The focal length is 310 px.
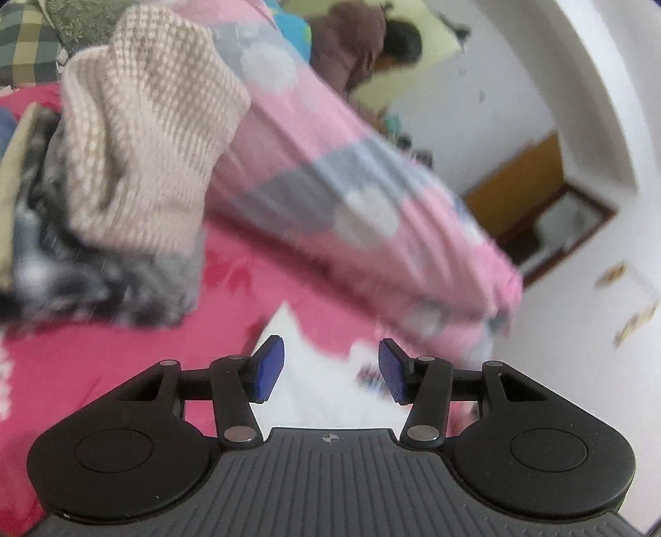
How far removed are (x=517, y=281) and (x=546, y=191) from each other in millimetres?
1850

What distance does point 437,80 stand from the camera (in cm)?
197.7

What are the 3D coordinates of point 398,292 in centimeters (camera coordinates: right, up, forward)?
(16.4, -4.8, 76.2)

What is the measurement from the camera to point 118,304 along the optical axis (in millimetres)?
276

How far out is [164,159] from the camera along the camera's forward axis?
0.259 meters

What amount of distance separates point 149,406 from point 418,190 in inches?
22.92

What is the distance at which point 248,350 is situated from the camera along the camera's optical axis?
428 millimetres

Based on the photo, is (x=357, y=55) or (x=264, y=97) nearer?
(x=264, y=97)

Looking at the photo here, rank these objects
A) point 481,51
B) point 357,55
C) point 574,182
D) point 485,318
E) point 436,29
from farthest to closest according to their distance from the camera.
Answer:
point 574,182
point 481,51
point 436,29
point 485,318
point 357,55

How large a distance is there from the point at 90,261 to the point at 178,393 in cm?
21.4

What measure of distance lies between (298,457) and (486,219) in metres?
2.770

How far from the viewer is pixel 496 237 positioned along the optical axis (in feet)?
8.632

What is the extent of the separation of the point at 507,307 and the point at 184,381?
117.5 centimetres

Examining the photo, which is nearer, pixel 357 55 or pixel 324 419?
pixel 324 419

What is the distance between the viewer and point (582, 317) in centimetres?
146.5

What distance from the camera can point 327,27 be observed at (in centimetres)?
69.4

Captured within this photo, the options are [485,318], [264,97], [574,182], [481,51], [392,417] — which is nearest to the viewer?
[264,97]

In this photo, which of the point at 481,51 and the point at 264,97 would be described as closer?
the point at 264,97

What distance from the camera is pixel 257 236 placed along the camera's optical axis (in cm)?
60.6

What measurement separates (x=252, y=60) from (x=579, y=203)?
297.5 cm

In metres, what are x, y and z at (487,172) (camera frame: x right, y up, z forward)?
(1.347, 0.873, 2.355)

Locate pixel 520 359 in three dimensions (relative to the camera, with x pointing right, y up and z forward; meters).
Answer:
(1.224, -0.563, 1.694)

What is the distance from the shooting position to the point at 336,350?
59.7 cm
